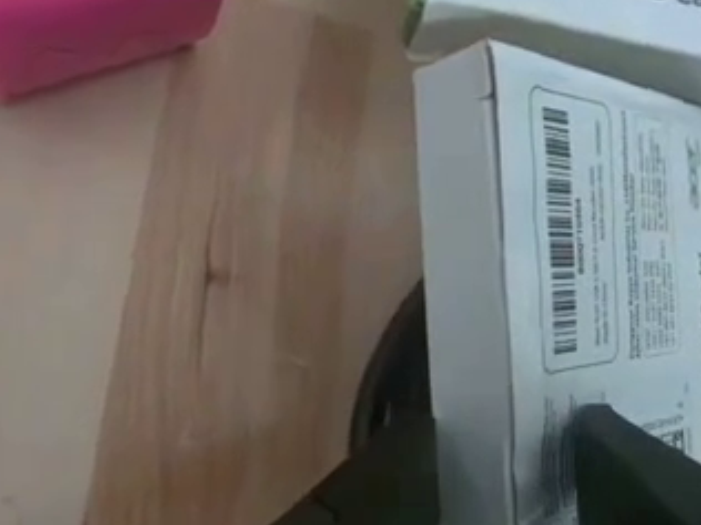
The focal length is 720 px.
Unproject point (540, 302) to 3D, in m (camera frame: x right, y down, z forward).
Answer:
(0.026, 0.006, 0.097)

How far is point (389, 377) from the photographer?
0.129m

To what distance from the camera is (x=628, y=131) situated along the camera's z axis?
0.113m

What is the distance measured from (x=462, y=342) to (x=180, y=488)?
0.200 ft

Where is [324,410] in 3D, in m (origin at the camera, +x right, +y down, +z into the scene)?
(-0.005, 0.028, 0.138)

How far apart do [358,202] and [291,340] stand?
32 millimetres

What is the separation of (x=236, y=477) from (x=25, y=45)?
3.04 inches

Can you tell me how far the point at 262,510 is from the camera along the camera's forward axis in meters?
0.130

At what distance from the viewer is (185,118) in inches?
5.60

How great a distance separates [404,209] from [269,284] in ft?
0.109

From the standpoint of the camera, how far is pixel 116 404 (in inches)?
5.01

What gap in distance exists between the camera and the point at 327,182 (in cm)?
14.8

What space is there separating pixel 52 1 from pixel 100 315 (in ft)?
0.166

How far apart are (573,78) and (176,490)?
0.309 feet

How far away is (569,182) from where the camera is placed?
103mm

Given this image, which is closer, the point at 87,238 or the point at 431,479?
the point at 431,479

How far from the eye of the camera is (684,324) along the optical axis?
11.9cm

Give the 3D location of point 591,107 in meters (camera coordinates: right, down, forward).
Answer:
(0.037, -0.024, 0.107)

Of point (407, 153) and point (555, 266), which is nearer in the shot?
point (555, 266)

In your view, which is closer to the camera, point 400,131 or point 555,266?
point 555,266

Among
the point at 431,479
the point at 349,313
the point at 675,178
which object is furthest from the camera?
the point at 349,313

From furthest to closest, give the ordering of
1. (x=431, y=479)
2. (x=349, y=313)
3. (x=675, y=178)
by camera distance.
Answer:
(x=349, y=313)
(x=675, y=178)
(x=431, y=479)

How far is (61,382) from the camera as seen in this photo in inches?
4.94
